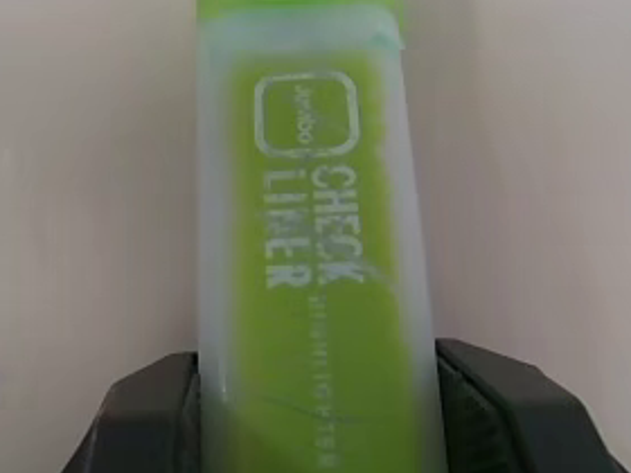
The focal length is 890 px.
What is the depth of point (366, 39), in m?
0.097
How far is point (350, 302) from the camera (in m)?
0.086
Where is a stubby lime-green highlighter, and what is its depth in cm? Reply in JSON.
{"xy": [312, 280], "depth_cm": 8.7}
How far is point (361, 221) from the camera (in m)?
0.089
